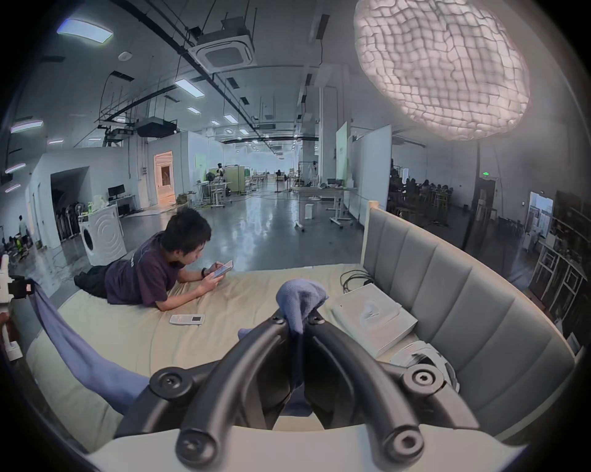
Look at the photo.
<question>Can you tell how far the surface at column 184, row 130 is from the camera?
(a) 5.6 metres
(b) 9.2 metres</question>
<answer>(a)</answer>
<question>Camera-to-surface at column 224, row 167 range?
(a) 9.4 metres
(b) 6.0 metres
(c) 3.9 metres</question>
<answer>(b)</answer>
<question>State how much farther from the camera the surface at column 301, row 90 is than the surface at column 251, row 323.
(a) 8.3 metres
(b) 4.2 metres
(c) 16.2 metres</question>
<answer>(b)</answer>
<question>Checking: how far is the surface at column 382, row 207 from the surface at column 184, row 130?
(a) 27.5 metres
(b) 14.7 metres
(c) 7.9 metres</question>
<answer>(c)</answer>
